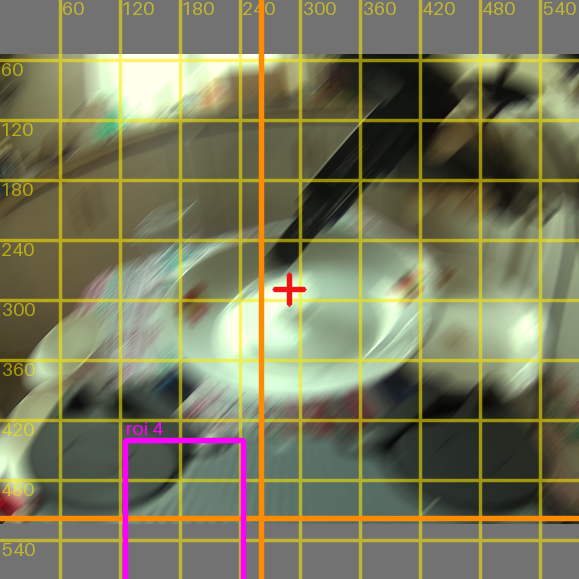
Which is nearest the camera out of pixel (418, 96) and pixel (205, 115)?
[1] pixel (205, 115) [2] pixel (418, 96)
[2] pixel (418, 96)
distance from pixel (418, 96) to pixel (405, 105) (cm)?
1.2 cm
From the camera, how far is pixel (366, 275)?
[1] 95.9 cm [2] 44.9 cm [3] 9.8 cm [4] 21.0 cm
[4] 21.0 cm
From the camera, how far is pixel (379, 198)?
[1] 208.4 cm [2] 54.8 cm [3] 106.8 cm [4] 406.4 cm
[3] 106.8 cm
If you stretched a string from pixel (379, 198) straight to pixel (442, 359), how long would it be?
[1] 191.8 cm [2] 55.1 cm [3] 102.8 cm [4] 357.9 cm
[3] 102.8 cm
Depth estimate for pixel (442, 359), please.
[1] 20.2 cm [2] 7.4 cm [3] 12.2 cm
[1] 20.2 cm
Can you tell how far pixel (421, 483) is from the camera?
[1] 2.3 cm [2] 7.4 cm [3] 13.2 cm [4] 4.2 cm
[4] 4.2 cm
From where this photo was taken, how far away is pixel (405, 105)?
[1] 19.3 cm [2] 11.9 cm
[2] 11.9 cm
